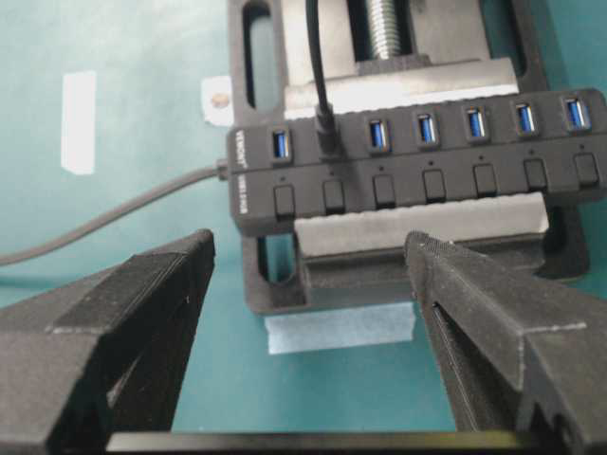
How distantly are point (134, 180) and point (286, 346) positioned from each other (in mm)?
120

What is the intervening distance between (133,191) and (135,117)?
0.044m

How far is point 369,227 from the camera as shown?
0.823ft

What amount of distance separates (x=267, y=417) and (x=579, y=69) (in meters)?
0.239

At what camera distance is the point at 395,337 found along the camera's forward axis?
29.0 cm

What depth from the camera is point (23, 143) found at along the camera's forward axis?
338 millimetres

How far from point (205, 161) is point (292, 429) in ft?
0.470

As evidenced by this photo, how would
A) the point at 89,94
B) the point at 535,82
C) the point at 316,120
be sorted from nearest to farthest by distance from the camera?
the point at 316,120 → the point at 535,82 → the point at 89,94

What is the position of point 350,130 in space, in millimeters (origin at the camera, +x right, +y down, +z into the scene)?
(22, -45, 263)

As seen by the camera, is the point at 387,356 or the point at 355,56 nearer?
the point at 387,356

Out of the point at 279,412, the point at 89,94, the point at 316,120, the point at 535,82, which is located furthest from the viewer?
the point at 89,94

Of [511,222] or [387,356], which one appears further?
[387,356]

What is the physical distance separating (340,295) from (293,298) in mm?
31

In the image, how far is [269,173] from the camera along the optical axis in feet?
0.853

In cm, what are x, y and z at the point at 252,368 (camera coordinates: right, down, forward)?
(-2.2, 6.3, 29.3)

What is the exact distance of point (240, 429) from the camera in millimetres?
285

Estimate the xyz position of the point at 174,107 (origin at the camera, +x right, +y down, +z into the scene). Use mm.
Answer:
(-68, -70, 337)

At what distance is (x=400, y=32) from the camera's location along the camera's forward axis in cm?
32.3

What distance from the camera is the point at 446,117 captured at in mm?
262

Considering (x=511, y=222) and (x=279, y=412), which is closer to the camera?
(x=511, y=222)

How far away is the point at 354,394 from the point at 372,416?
0.013m

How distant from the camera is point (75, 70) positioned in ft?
1.144

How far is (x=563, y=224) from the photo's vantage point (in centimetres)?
29.1
